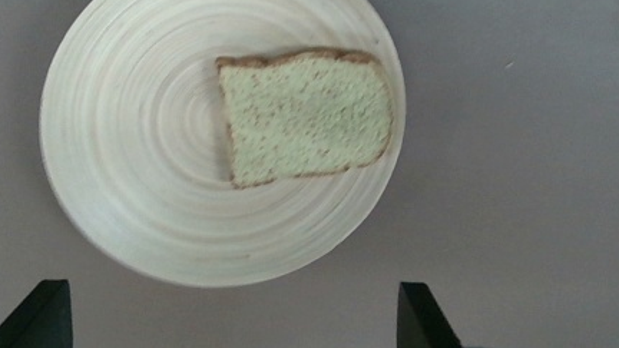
Input: what's the in-plane offset to the plate at (136, 112) from the tool tip's line
Output: Move 10cm left and 3cm up.
Input: what's the in-plane offset to the toast at (304, 115) from the tool tip's line
Output: Move 4cm right and 3cm up.
Input: Tell me how far into the scene the toast at (304, 115) sits, measured from the camera.
Output: I'd say 48cm.
Input: How far does the hand need to go straight ahead to be even with the plate at (136, 112)?
Output: Roughly 31cm ahead of the tips.
